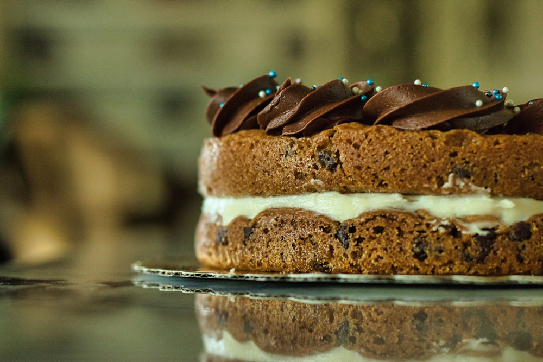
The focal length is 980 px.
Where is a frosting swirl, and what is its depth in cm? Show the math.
Position in the image: (437, 108)
Endpoints: (364, 107), (511, 110)
Span in pixels = √((511 − 364)² + (110 − 107)²) = 147 px
Real span ≈ 5.3 cm
Depth = focal length × real span / span in pixels = 980 × 5.3 / 147 = 35.3 cm
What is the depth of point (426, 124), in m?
0.35
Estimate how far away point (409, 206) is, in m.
0.35
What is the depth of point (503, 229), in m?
0.35
